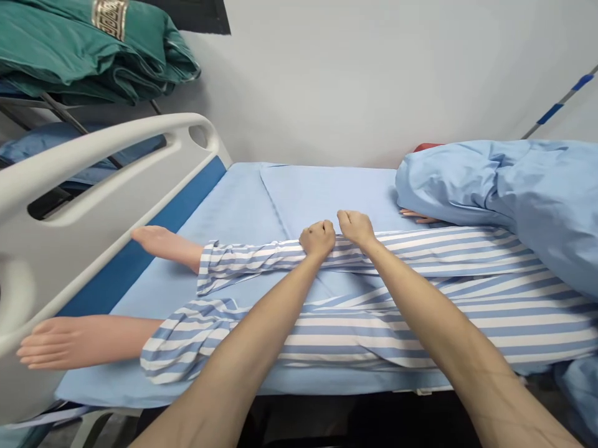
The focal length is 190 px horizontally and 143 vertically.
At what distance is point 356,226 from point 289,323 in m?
0.22

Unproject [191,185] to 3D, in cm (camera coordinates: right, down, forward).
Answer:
(-31.4, -15.3, 66.2)

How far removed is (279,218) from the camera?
0.62 meters

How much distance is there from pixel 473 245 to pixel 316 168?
2.254ft

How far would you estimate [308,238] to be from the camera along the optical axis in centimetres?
40.4

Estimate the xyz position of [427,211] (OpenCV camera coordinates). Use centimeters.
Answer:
(39.0, -5.0, 52.8)

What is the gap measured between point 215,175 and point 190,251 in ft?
1.59

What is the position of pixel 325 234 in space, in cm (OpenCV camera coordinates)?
(5.6, 2.9, 39.0)

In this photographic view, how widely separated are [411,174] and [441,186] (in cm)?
9.9

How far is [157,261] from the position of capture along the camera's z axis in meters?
0.54

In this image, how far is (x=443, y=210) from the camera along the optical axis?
476 mm

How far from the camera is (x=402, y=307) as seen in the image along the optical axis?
242mm

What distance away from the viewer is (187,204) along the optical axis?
0.65m

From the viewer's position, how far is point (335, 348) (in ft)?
0.93

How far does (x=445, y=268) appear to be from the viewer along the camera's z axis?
1.276 ft

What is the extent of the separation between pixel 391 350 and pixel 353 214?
0.30 metres

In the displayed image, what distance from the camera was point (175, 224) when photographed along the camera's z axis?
0.60 m

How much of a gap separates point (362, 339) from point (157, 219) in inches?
22.10
